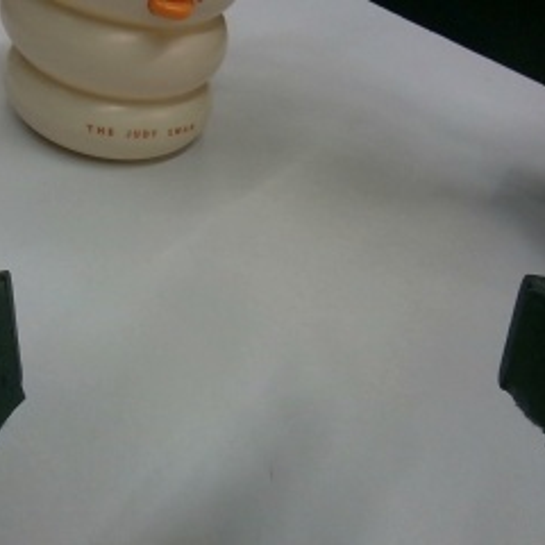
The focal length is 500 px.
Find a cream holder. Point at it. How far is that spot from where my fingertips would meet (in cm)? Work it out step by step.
Where the fingertips would meet: at (255, 305), depth ~ 11.4 cm
Cream holder: at (107, 76), depth ~ 20.1 cm
Ahead = object depth - fingertip depth = 20.1 - 11.4 = 8.7 cm
Right of the fingertips ~ -5.3 cm
Down from the fingertips ~ -8.8 cm
Total distance = sqrt(ahead**2 + right**2 + down**2) = sqrt(8.7**2 + (-5.3)**2 + (-8.8)**2) = 13.5 cm
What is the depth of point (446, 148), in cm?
33.9
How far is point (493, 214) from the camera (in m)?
0.295
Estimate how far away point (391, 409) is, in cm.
18.1
